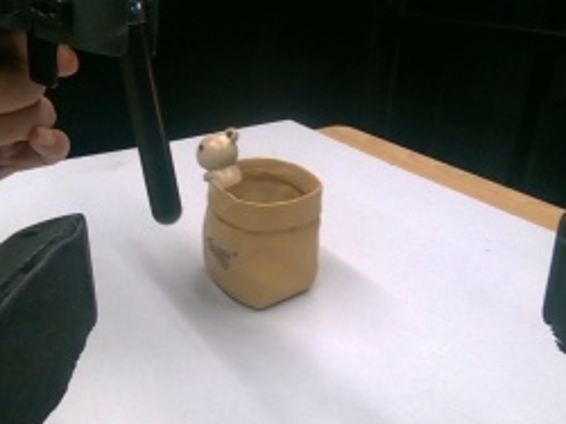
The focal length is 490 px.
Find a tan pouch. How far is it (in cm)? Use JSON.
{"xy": [261, 232], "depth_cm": 29.6}
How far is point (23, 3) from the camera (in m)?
0.173
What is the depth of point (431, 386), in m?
0.265
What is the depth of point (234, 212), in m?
0.296
